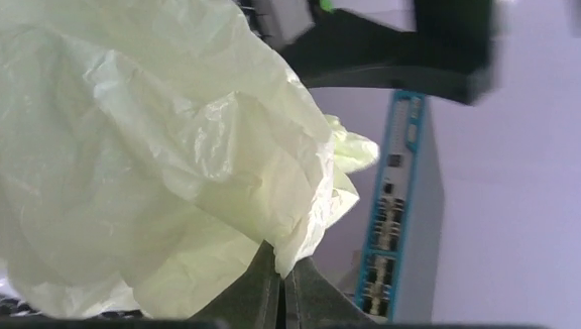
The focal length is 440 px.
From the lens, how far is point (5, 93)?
12.8cm

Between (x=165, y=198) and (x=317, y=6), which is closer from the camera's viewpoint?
(x=165, y=198)

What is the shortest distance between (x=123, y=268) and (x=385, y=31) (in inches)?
7.12

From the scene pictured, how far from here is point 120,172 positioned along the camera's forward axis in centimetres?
12.6

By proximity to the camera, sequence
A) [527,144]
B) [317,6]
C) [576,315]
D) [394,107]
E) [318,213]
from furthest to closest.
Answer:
[317,6], [527,144], [576,315], [394,107], [318,213]

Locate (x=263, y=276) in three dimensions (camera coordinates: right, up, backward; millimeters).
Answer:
(-6, -27, -104)

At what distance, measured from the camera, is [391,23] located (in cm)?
104.5

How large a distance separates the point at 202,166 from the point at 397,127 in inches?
16.69

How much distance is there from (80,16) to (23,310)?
365 mm

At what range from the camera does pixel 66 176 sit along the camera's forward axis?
0.128 metres

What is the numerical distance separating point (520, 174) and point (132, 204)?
748mm

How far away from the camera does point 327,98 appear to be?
96.5 centimetres

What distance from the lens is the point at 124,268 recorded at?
0.129m

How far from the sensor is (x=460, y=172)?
0.777 m

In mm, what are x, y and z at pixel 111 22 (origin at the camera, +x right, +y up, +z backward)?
(-56, 44, -137)

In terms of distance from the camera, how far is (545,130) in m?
0.753

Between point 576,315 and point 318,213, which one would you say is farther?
point 576,315

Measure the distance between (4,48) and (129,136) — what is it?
0.048 meters

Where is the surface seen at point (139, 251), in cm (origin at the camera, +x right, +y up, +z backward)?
(-4.5, -2.6, -12.9)

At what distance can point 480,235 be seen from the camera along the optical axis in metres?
0.713

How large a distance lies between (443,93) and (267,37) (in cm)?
61.6

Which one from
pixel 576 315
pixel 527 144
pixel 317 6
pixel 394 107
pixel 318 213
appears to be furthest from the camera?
pixel 317 6

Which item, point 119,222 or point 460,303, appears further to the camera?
point 460,303
